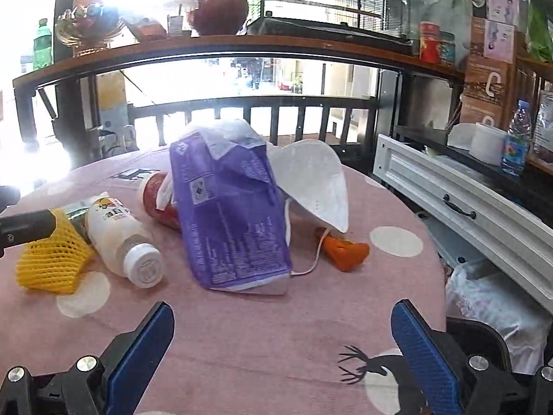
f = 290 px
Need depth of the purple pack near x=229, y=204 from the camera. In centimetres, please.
25 centimetres

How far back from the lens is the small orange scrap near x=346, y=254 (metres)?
0.28 metres

